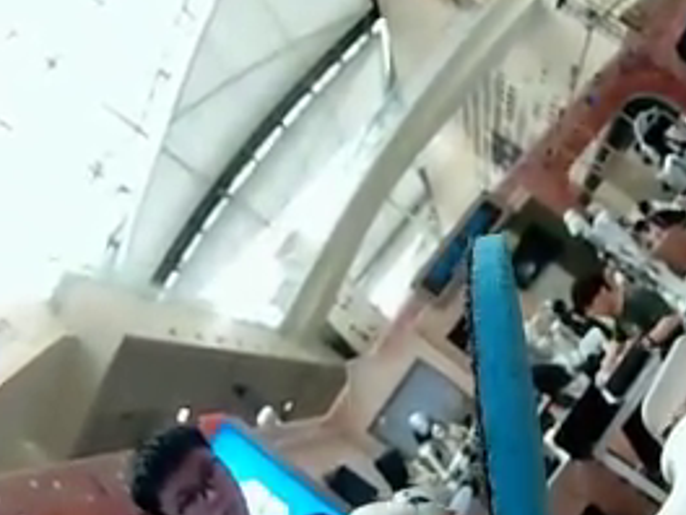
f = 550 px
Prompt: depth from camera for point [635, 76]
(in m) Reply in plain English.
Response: I'd estimate 5.95 m.

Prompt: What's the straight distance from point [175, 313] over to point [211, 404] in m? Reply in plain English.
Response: About 1.23 m.

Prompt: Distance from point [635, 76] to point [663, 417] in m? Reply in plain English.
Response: I get 5.73 m.

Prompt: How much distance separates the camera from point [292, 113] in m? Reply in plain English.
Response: It's about 7.53 m away.

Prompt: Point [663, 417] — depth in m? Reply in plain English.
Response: Point [663, 417] sits about 1.62 m away.

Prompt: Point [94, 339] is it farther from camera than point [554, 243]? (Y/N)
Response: N

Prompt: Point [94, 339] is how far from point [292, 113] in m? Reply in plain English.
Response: Roughly 3.88 m.

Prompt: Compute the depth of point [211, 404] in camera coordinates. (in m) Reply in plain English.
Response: It's about 6.76 m away.

